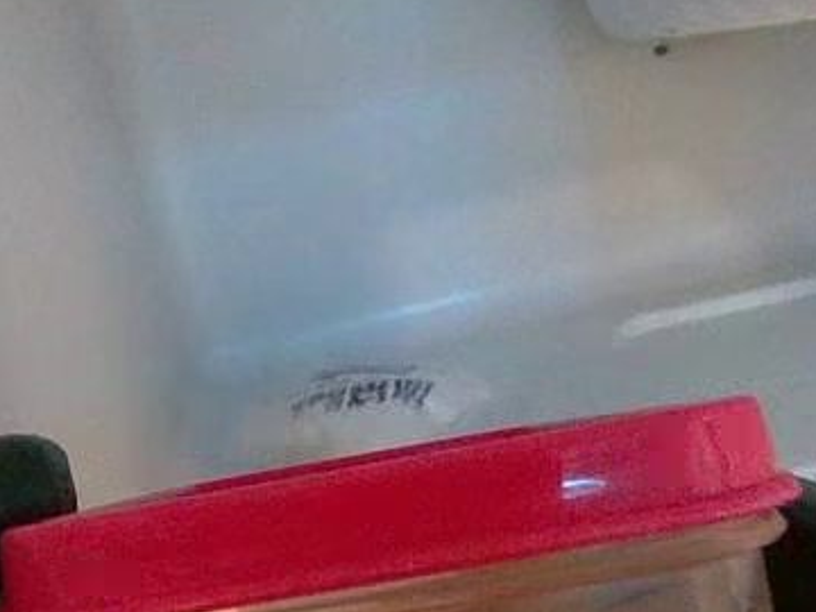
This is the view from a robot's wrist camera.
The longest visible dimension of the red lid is 59 mm.
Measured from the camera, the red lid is 62 mm away.
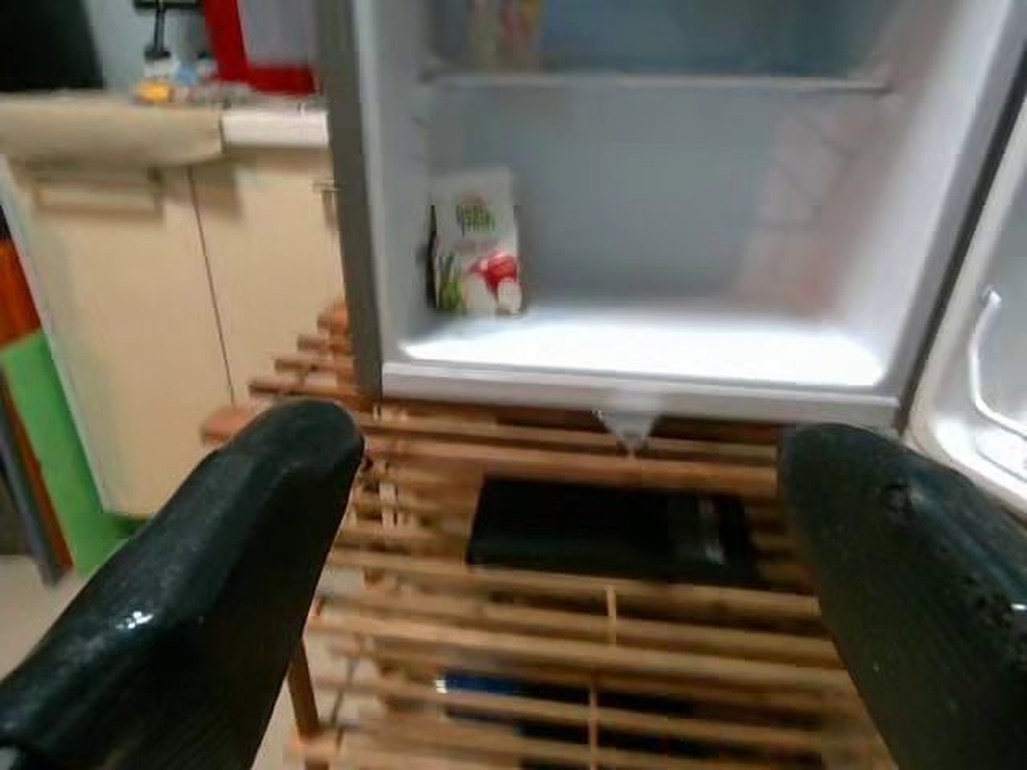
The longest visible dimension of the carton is 118 mm.
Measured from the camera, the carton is 527 mm away.
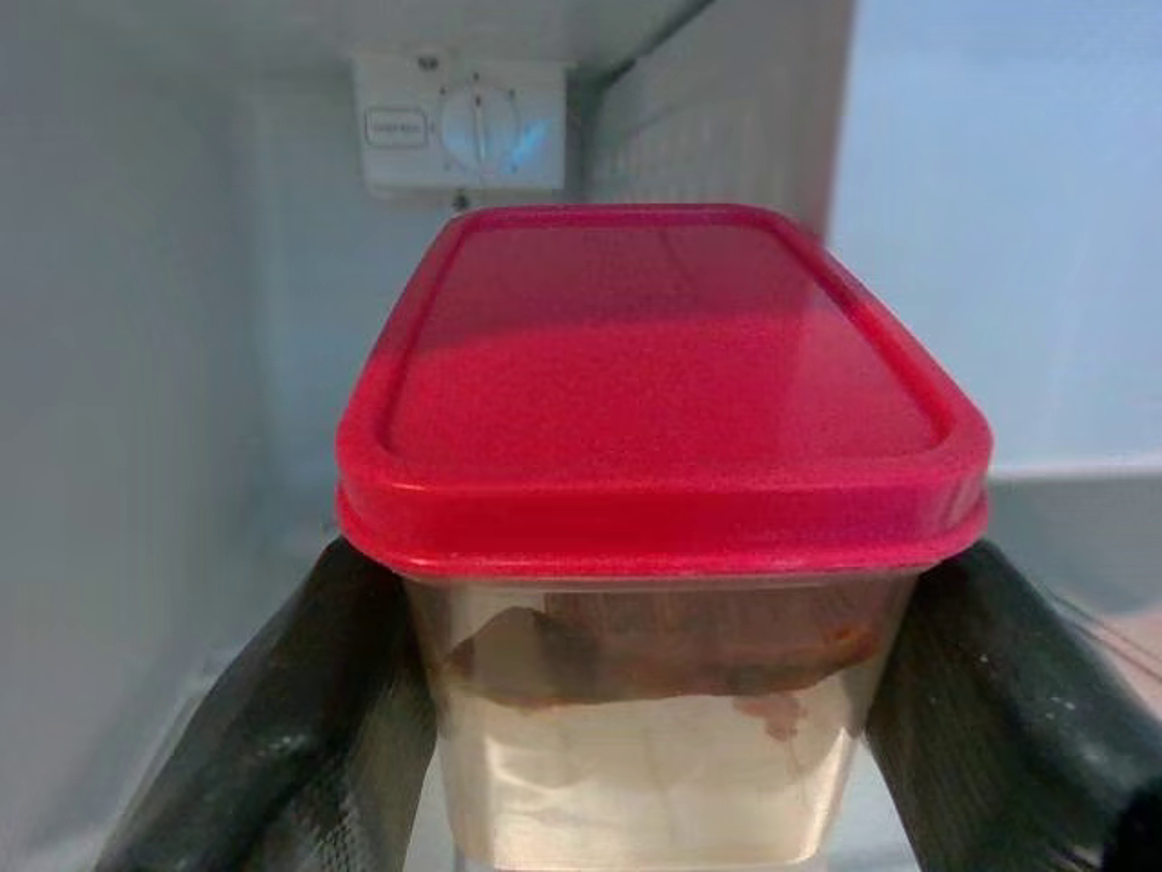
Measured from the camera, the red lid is 73 mm away.
